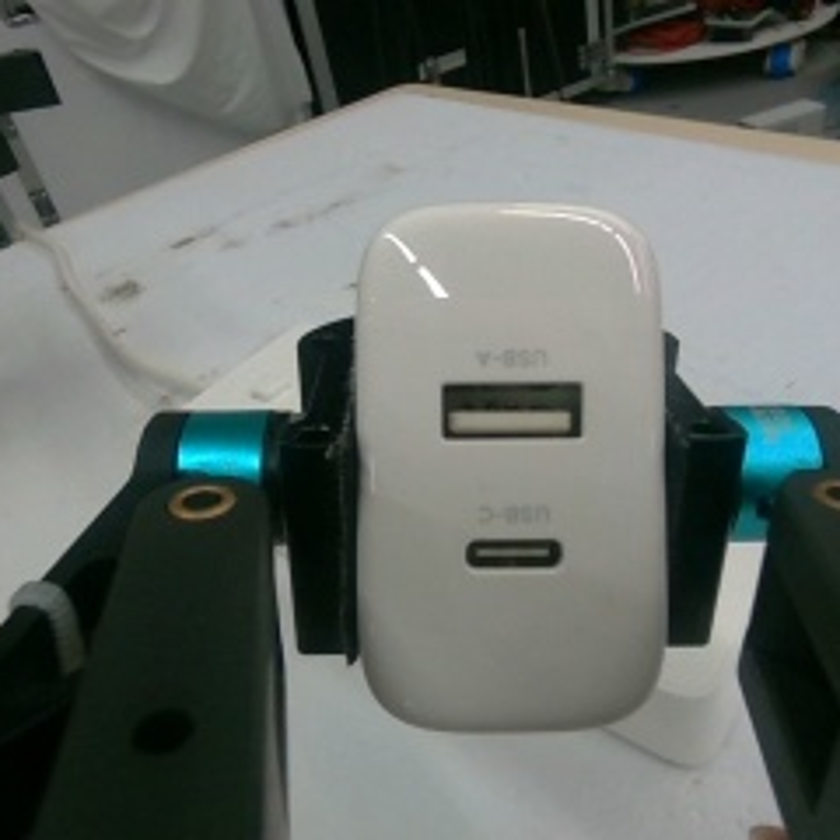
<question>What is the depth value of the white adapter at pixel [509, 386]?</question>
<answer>9.0 cm</answer>
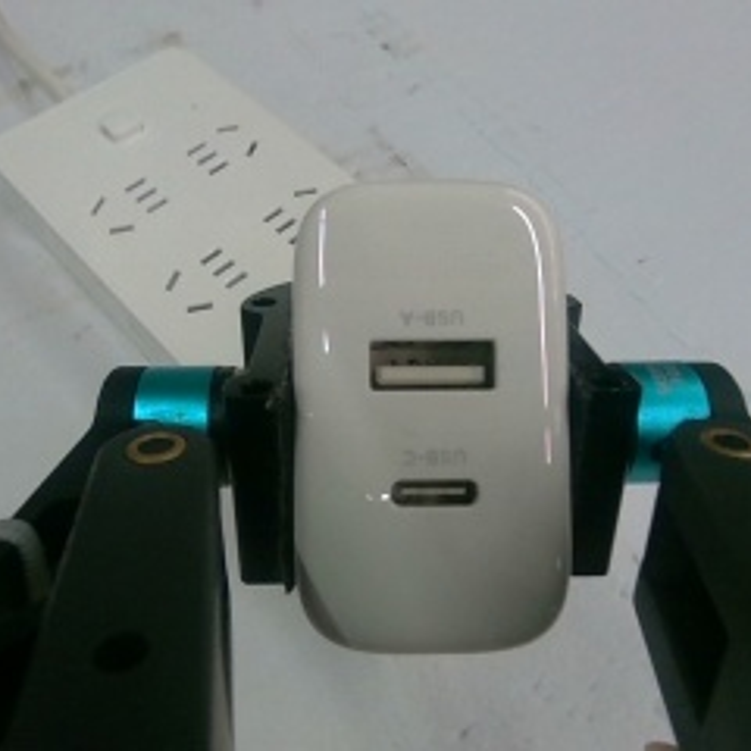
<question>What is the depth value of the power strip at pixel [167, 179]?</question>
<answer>22.7 cm</answer>
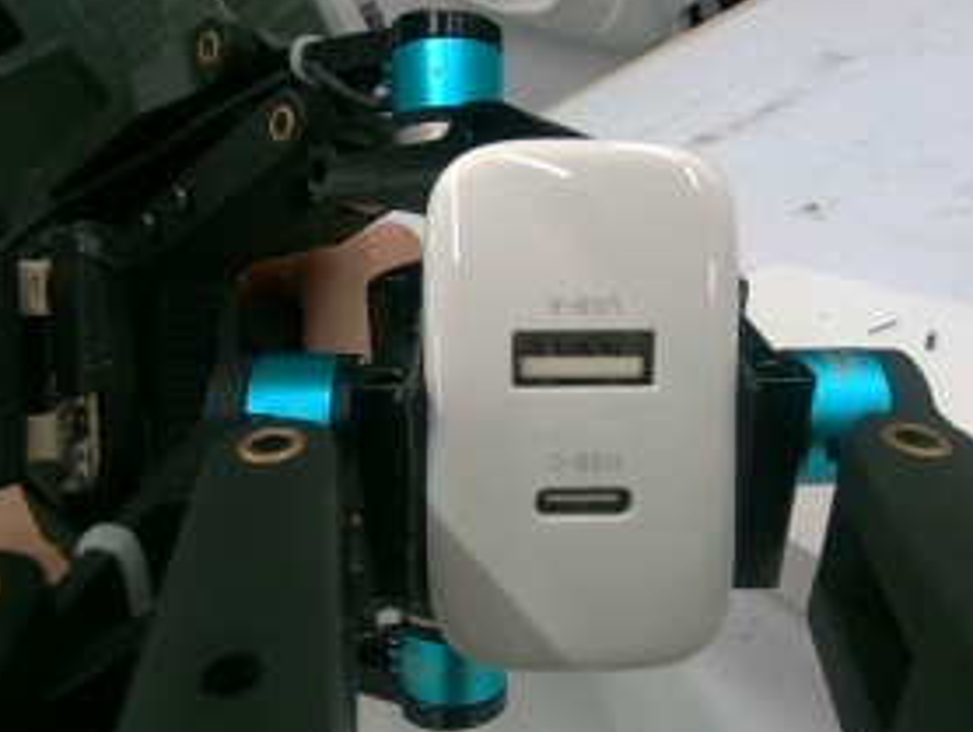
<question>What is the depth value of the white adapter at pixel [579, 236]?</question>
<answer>8.5 cm</answer>
